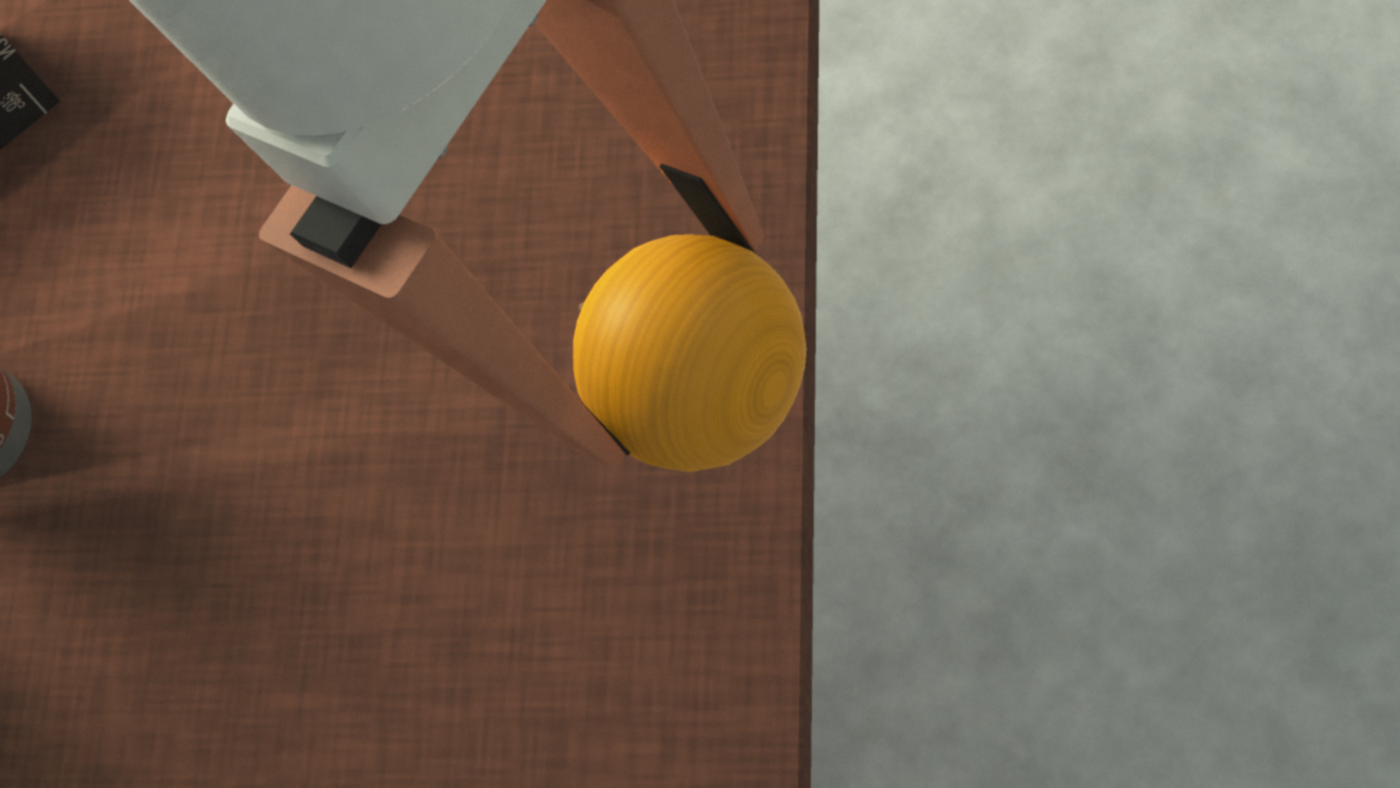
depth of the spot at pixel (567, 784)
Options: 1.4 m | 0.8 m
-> 0.8 m
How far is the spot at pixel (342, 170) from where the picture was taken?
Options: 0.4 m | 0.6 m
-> 0.4 m
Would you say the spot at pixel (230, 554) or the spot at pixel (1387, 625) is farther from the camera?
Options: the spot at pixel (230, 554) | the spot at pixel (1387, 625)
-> the spot at pixel (1387, 625)
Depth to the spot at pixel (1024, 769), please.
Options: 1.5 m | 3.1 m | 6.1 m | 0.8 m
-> 1.5 m
